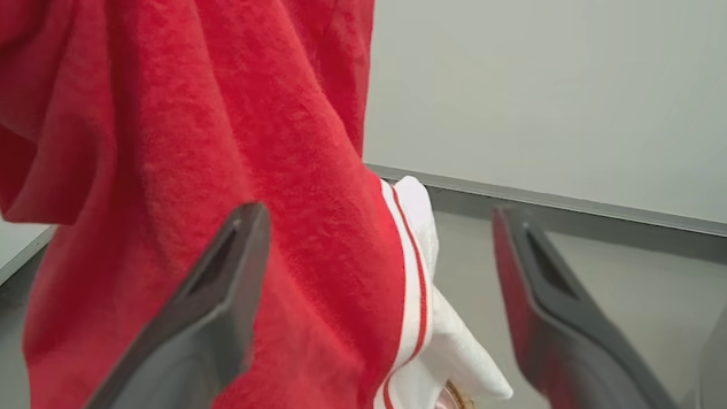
**Would the surface at column 163, row 214 be more than 200 mm from the camera in this shot? (yes/no)**
no

**Report the depth difference of the surface at column 548, row 168 with respect to the surface at column 188, row 360. Report lengths in mm. Digits only.**
626

**Give me the depth of the surface at column 596, row 225. Report lengths in mm. Digits only.**
786

**How far into the scene is the surface at column 479, row 198, counting from the camera, in mm? Digits only.**
819

**Say the depth of the surface at column 214, row 159. Report lengths in mm. Digits only.**
127

**How far does the surface at column 163, row 214 sit from the surface at column 596, row 225, in mm? Digits only.**
759

**Can you tell how far the surface at column 646, row 152 is from the camera, in mm? Digits only.**
648

